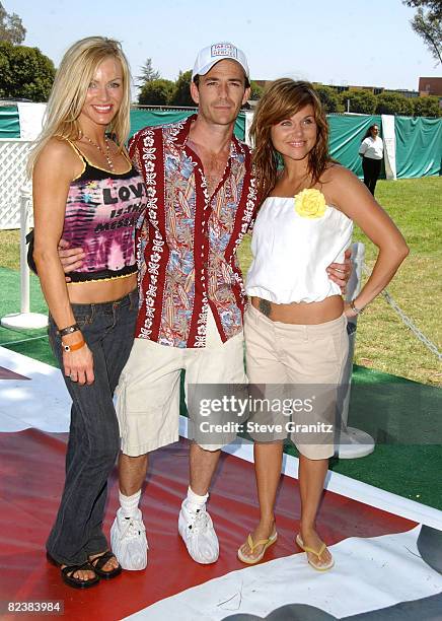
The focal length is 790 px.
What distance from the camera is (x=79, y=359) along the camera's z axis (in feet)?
8.15

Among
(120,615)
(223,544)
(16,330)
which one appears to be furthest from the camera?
(16,330)

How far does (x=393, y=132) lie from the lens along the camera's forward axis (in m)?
20.7

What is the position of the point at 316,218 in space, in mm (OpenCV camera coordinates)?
(323, -309, 2672)

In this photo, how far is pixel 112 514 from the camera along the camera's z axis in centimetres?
321

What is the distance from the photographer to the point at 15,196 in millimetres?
11688

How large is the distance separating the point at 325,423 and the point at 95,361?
0.87 meters

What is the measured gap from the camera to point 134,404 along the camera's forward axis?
2.82 metres

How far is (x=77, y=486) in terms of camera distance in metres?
2.67

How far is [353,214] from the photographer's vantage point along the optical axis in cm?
270

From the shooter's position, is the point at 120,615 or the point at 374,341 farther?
the point at 374,341

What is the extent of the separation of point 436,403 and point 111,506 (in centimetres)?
245

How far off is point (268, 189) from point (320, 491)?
112 centimetres

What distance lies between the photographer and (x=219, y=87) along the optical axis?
8.92 feet

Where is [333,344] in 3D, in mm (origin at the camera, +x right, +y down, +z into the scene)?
(391, 119, 2768)

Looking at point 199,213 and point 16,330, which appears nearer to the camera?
point 199,213

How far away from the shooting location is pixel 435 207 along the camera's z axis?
1619cm

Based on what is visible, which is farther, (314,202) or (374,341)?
(374,341)

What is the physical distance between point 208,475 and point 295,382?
497 millimetres

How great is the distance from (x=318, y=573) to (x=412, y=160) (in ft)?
69.6

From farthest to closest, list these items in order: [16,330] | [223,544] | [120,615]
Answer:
[16,330] > [223,544] > [120,615]

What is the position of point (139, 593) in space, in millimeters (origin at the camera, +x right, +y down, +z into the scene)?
(-275, 950, 2668)

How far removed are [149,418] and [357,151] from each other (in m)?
18.5
